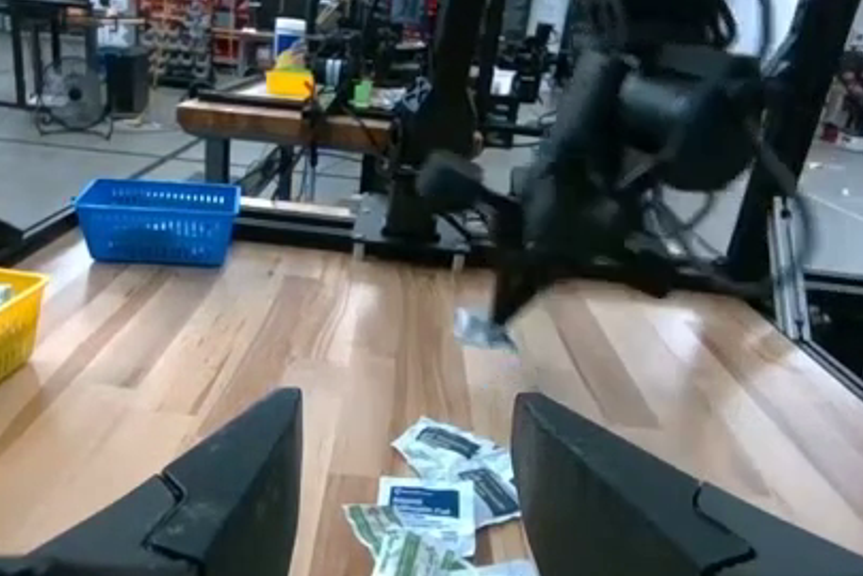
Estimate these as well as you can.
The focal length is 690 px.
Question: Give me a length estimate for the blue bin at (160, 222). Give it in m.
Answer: roughly 0.141m

